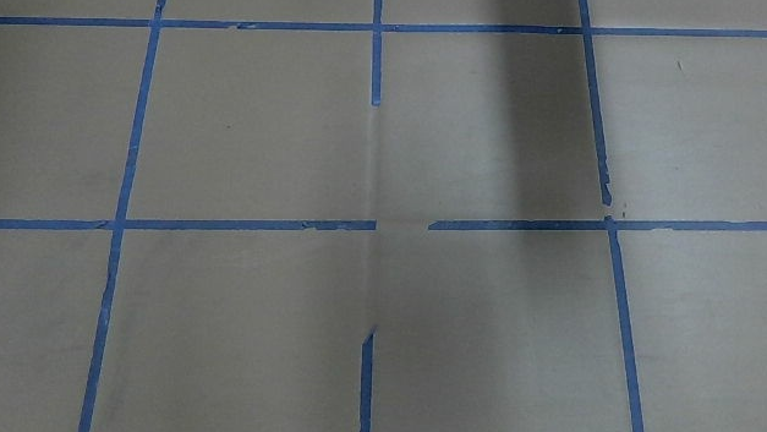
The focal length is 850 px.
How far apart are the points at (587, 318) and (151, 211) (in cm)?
44.3
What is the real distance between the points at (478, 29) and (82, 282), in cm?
48.9
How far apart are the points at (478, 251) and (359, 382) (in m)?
0.169
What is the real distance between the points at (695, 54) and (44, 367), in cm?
74.2
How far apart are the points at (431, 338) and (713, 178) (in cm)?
34.3
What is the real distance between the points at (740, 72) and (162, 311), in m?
0.663
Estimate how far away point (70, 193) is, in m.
0.858
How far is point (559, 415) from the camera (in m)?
0.770
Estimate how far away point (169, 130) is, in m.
0.899
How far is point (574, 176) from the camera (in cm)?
89.1
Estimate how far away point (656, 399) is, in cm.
78.1
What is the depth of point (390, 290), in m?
0.823
